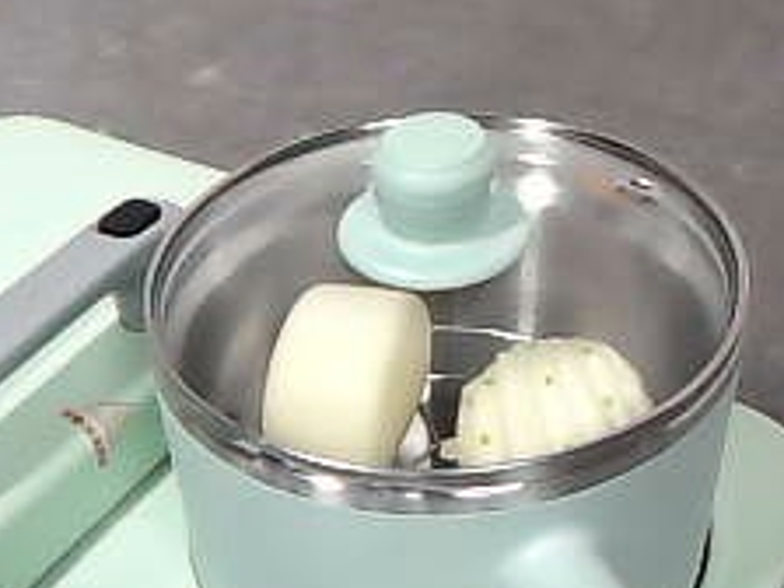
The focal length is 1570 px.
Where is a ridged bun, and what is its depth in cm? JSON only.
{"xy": [565, 407], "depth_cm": 41.5}
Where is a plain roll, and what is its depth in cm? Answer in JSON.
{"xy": [348, 372], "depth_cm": 43.5}
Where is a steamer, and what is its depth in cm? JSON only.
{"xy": [446, 439], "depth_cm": 45.2}
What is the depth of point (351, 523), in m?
0.383
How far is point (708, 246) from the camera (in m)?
0.419
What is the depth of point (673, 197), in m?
0.431
